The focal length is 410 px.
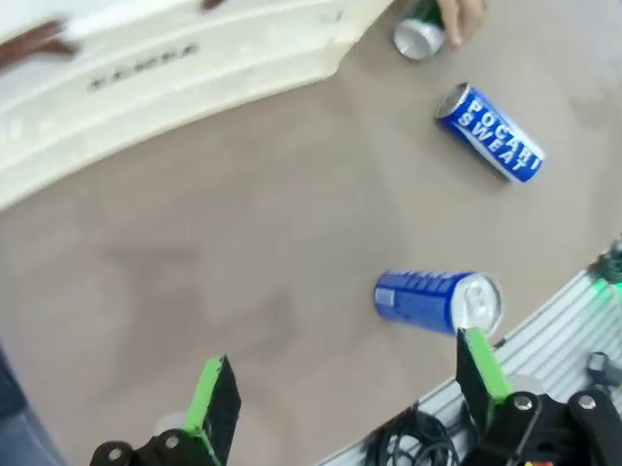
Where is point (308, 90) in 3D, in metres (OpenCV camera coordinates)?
(-0.003, -0.143, 0.402)

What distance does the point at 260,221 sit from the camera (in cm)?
37.9

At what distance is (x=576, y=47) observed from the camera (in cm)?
54.5

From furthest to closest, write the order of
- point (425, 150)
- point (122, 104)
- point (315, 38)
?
point (425, 150) > point (315, 38) > point (122, 104)

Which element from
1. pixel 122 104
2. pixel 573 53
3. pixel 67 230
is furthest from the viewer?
pixel 573 53

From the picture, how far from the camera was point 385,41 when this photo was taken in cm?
43.2

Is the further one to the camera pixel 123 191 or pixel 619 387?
pixel 619 387

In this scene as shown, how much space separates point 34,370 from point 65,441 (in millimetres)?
73

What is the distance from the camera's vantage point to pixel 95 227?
0.336 m

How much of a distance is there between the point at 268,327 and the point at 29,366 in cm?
23.5

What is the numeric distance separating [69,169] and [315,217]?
0.234 metres

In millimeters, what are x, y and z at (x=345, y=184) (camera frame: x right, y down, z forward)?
(33, -48, 406)

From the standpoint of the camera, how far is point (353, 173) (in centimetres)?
40.8

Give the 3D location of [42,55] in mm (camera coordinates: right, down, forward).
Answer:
(-128, -83, 156)

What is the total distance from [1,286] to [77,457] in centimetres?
17.4

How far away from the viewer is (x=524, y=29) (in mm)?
507

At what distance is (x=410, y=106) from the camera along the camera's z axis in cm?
43.4

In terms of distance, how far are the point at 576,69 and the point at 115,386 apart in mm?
757

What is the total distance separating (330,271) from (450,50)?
0.309 m

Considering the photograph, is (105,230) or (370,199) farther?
(370,199)

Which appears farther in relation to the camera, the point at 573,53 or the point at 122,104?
the point at 573,53

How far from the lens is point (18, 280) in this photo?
0.311 metres

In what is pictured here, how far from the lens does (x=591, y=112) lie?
538 mm
